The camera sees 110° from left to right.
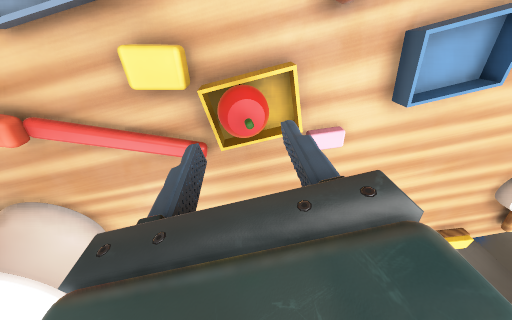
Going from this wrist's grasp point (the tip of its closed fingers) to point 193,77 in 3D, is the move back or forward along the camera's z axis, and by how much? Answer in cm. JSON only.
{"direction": "forward", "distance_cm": 6.5}

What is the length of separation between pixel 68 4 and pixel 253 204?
0.824ft

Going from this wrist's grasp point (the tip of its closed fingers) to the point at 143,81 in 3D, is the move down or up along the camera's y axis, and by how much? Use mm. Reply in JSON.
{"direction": "up", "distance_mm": 68}

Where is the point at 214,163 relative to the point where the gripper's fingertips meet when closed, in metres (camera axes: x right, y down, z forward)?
(-0.054, 0.020, 0.137)

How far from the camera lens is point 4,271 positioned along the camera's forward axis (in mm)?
235

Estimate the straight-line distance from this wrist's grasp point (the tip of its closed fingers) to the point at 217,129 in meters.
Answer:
0.094

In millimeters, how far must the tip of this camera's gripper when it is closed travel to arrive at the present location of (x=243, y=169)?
151

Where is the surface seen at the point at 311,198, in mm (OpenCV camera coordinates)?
(19, 13, 61)

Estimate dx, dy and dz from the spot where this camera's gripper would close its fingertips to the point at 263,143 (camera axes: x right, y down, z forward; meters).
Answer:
(0.023, -0.010, 0.122)

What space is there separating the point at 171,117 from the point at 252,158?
0.128 metres

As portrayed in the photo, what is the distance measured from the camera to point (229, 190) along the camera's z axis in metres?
0.324

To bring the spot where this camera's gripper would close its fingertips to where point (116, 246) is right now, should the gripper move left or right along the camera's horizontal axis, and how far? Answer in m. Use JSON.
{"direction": "left", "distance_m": 0.037}

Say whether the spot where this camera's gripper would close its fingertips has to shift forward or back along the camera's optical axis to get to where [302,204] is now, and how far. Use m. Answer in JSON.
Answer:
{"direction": "back", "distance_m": 0.092}

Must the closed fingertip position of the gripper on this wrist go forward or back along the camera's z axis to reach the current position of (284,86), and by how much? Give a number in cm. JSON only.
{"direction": "forward", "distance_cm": 7.3}

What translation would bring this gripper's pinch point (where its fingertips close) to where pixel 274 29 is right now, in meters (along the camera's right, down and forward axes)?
(0.031, -0.125, 0.043)

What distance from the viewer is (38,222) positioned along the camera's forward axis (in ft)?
0.941

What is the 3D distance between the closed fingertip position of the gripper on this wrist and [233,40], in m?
0.125

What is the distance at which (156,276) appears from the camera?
52 millimetres

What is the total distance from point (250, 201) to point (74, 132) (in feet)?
0.921

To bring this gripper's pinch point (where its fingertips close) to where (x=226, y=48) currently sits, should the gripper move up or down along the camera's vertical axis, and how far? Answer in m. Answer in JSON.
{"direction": "up", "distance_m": 0.109}
